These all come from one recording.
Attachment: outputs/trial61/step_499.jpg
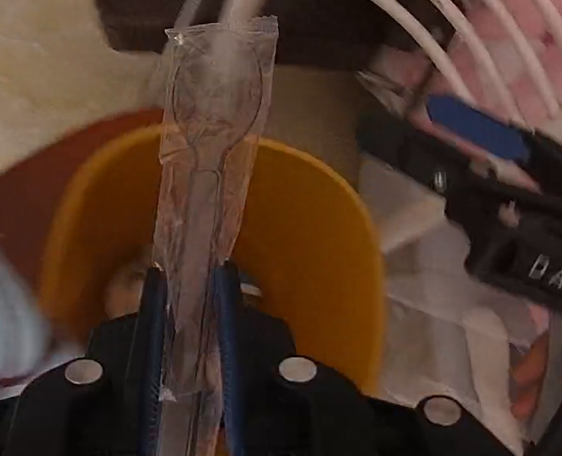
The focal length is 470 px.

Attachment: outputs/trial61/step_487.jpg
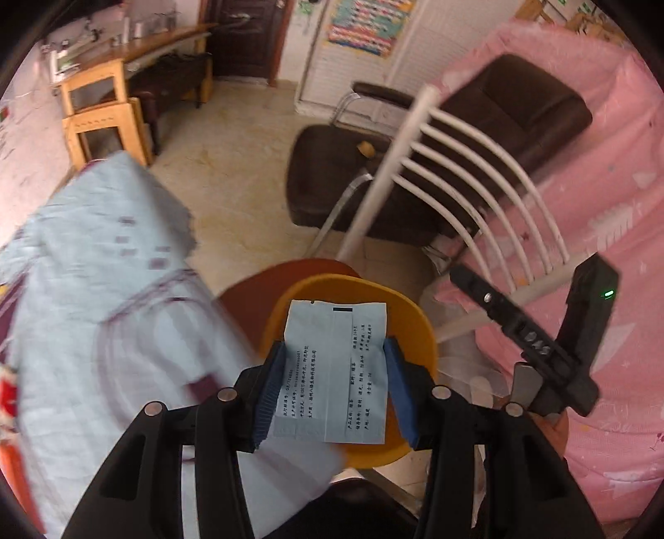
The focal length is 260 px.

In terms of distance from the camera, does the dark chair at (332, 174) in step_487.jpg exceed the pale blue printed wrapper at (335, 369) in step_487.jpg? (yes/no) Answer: yes
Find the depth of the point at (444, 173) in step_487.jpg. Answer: 65.9 centimeters
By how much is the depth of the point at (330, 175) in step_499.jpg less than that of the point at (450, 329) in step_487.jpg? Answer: 10.9 centimeters
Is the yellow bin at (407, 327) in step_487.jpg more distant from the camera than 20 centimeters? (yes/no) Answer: yes
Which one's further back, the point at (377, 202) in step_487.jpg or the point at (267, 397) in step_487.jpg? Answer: the point at (377, 202) in step_487.jpg
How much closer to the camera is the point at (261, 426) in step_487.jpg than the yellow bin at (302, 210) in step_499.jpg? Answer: 30.1 centimeters
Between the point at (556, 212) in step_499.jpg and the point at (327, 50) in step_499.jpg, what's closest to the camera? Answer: the point at (556, 212) in step_499.jpg
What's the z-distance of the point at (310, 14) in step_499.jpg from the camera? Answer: 68.1 centimeters
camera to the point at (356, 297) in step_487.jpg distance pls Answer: 35.8 centimeters
